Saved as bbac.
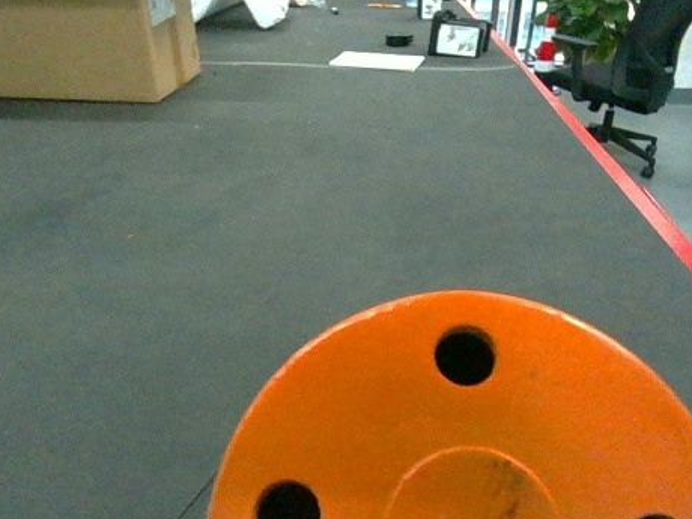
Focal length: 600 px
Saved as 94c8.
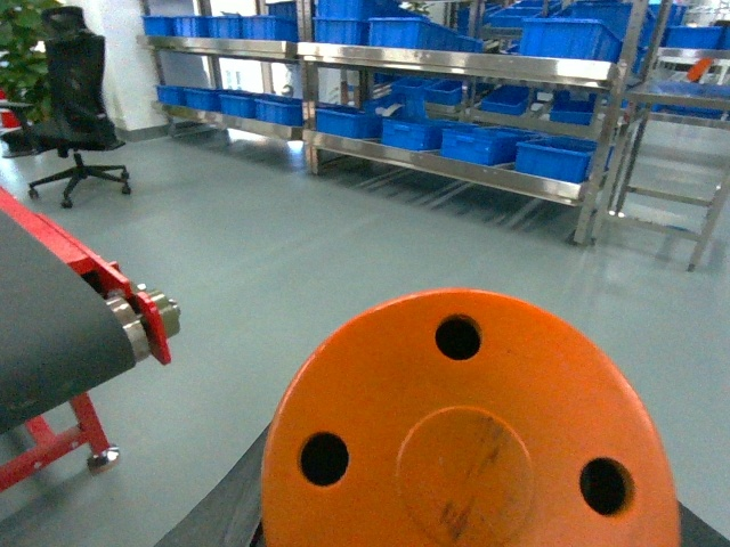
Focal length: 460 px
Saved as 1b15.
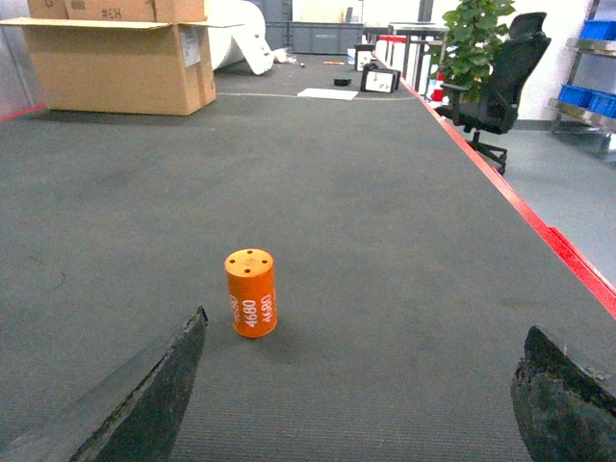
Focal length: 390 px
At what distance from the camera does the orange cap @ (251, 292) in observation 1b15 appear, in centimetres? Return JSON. {"answer_cm": 36.3}
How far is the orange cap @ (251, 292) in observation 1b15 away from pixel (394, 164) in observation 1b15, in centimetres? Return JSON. {"answer_cm": 58.9}
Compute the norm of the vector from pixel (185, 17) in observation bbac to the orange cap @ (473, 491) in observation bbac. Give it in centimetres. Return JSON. {"answer_cm": 134.7}
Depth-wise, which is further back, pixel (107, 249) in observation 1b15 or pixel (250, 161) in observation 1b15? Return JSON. {"answer": "pixel (250, 161) in observation 1b15"}
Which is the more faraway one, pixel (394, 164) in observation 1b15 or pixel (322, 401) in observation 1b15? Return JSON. {"answer": "pixel (394, 164) in observation 1b15"}
